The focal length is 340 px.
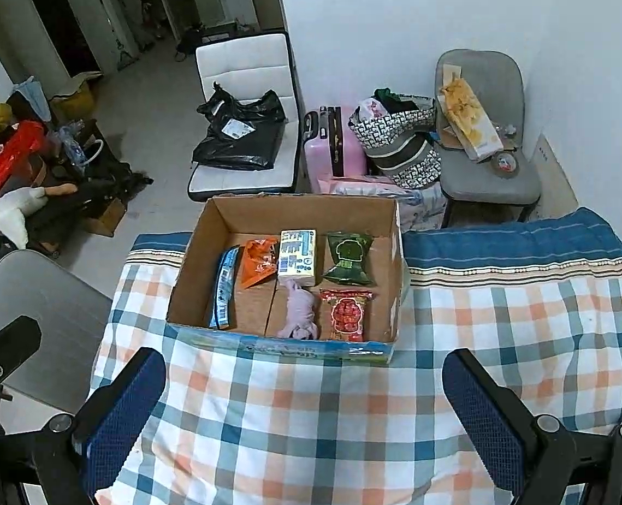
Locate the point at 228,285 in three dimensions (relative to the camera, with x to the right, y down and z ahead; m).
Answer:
(-0.145, 0.059, 0.577)

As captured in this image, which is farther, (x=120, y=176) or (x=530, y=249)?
(x=120, y=176)

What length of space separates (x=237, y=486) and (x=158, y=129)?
2568 mm

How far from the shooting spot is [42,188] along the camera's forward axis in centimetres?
129.7

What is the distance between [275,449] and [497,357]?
14.56 inches

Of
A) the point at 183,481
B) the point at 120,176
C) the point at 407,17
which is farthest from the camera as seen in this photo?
the point at 120,176

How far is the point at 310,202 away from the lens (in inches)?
22.15

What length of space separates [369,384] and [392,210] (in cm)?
28.3

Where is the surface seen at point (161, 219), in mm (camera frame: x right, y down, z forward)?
(-835, -187, 1745)

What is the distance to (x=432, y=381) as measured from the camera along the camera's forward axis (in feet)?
1.50

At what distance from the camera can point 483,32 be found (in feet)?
3.07

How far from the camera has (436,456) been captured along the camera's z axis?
39.3 cm

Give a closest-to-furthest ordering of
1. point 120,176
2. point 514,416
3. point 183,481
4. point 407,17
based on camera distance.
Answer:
1. point 514,416
2. point 183,481
3. point 407,17
4. point 120,176

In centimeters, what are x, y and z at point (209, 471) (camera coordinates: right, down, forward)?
(-14.9, 32.6, 40.6)

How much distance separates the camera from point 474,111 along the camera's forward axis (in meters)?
1.06

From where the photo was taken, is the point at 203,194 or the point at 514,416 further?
the point at 203,194

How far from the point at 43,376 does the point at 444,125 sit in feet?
5.27

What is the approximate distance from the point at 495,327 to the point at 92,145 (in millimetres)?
2409

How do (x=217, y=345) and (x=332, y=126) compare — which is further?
(x=332, y=126)

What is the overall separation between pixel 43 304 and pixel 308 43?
1264 mm

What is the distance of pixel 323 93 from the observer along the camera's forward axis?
1.29m

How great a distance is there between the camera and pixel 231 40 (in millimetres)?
1116

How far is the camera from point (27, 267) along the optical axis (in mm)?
658
